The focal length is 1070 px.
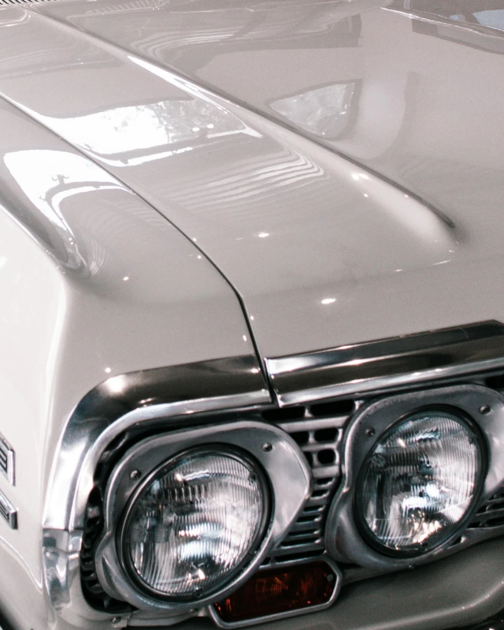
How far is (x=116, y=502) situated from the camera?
0.97 meters

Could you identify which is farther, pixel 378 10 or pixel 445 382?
pixel 378 10

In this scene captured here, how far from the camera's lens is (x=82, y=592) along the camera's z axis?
100cm

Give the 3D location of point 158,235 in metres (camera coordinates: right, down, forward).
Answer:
(-0.10, -0.08, 1.11)

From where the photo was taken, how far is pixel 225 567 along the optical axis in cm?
102

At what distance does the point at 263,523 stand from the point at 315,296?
0.23 meters

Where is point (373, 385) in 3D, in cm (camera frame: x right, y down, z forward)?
(12, 7, 104)

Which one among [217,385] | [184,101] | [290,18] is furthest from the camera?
[290,18]

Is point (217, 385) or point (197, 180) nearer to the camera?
point (217, 385)

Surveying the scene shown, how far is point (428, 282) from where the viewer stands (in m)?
1.10

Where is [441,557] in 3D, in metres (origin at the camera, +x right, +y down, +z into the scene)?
(0.21, 0.27, 1.20)

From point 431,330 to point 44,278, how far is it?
0.38m

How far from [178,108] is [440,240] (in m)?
0.49

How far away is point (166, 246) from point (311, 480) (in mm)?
274

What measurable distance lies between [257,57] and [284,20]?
1.06 feet

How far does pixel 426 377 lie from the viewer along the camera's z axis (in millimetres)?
1062

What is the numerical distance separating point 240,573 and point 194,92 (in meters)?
0.77

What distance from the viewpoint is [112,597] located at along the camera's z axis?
3.36ft

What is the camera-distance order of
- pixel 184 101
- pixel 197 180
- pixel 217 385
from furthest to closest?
pixel 184 101 → pixel 197 180 → pixel 217 385

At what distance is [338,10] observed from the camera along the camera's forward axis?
215cm

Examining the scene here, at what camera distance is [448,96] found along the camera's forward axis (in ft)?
5.22

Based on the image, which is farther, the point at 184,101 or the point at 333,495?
the point at 184,101

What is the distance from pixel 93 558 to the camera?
0.98 meters
